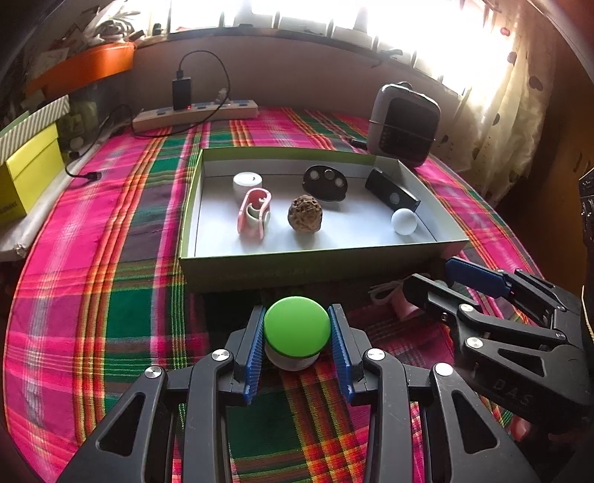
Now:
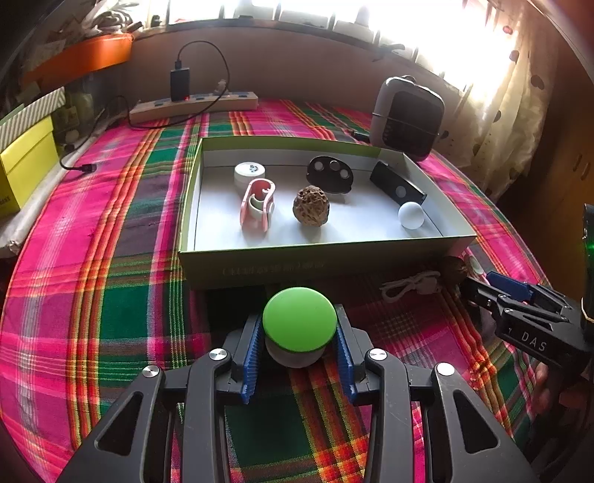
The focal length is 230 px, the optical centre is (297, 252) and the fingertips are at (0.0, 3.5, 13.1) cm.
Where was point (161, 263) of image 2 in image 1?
[164, 268]
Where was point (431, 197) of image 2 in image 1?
[426, 203]
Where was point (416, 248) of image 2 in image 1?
[409, 253]
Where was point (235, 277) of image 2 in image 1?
[233, 281]
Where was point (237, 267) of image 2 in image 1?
[234, 272]
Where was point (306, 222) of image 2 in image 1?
[300, 230]
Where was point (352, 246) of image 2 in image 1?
[345, 252]
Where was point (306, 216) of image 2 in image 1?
[300, 224]
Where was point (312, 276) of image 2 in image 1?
[305, 281]
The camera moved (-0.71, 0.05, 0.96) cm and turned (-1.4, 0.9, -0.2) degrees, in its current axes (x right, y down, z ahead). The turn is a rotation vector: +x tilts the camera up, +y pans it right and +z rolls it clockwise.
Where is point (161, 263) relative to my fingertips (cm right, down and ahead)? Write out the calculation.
In image 1: (164, 268)
Lens distortion: too large to triangulate
Depth ≈ 13.7 cm
Right of the camera ≈ -9.2 cm
Down from the camera ≈ 0.7 cm
Offset = (right, down, depth) − fingertips = (-9.2, 0.7, 13.7) − (0.0, 3.5, 13.1) = (-9.2, -2.8, 0.6) cm
If I closed now, would that point be between the fingertips? no
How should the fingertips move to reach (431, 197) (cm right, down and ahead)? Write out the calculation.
In image 1: (426, 203)
Lens distortion: too large to triangulate
Depth ≈ 22.0 cm
Right of the camera ≈ 15.1 cm
Down from the camera ≈ -6.2 cm
Offset = (right, down, depth) − fingertips = (15.1, -6.2, 22.0) − (0.0, 3.5, 13.1) = (15.1, -9.7, 8.9) cm
If I closed now, would that point be between the fingertips? no
